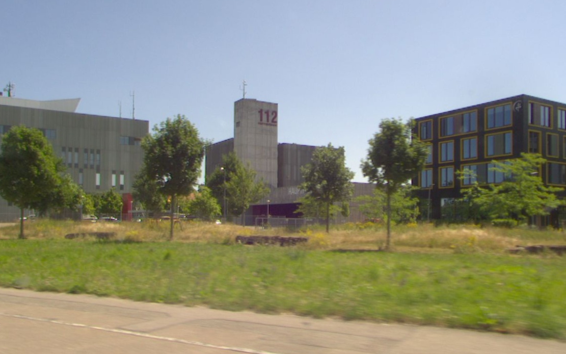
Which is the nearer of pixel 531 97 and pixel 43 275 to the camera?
pixel 43 275

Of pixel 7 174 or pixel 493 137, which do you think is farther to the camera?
pixel 493 137

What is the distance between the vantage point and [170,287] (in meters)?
8.73

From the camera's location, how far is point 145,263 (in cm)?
1410

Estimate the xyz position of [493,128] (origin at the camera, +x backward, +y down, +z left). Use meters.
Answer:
(-64.69, -5.88, -26.85)

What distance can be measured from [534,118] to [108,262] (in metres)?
60.5

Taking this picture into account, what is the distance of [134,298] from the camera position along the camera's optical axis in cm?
830

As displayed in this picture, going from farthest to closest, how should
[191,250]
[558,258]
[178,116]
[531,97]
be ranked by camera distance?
1. [531,97]
2. [178,116]
3. [191,250]
4. [558,258]

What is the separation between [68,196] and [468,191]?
44.3m

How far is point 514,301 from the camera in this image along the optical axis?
7.56 metres

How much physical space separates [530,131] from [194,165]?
49.0 m

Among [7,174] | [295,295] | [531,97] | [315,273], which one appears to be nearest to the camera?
[295,295]

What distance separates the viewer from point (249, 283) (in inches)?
374

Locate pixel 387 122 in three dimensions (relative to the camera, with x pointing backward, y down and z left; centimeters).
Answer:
(-2150, -222, -444)

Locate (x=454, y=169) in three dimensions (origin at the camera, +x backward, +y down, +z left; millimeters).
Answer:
(-69058, -934, -23479)

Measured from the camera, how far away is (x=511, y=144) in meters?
61.8

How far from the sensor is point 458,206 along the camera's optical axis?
68.2 m

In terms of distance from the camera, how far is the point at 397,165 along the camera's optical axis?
21.5m

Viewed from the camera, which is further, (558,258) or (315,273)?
(558,258)

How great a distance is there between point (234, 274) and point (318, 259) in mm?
5360

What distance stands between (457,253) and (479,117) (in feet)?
168

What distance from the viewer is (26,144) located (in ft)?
103

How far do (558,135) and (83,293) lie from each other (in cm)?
6804
